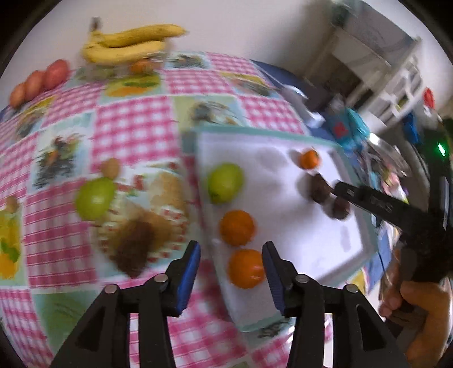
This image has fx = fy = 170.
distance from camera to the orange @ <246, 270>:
0.141 metres.
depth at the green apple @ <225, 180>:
0.164 metres.
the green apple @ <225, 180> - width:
0.036 metres.
